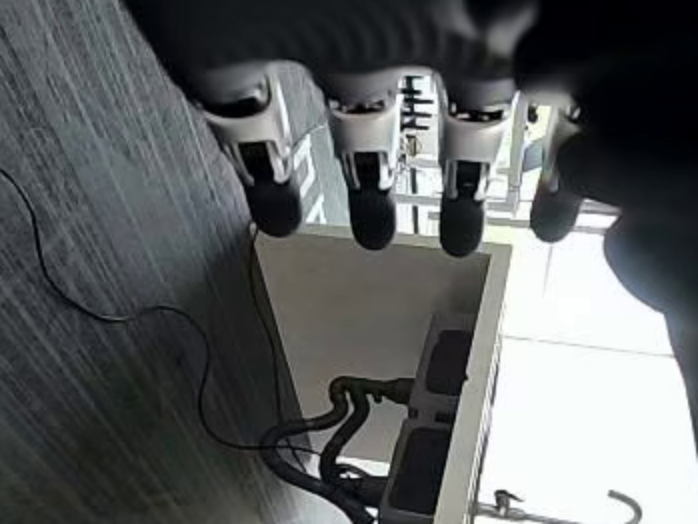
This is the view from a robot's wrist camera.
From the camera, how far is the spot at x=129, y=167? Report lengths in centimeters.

133.2 cm.

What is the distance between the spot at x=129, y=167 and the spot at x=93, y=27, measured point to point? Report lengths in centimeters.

Roughly 23.4 cm.

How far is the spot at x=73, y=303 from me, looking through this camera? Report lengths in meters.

It's roughly 1.197 m from the lens.

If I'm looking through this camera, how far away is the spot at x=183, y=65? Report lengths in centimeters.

About 10.1 cm from the camera.

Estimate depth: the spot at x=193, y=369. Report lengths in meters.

The spot at x=193, y=369 sits about 1.574 m away.

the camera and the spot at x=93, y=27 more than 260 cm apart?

no

